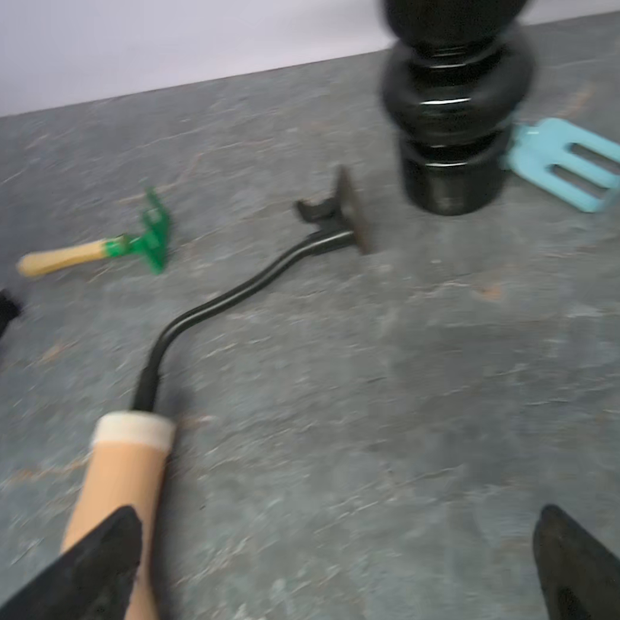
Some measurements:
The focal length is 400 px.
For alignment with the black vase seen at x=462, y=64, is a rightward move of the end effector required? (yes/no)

Yes.

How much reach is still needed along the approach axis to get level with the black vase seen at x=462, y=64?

Around 208 mm.

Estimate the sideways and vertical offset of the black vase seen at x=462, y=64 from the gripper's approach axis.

74 mm right, then 102 mm up.

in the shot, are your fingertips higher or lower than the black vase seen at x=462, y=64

Lower.

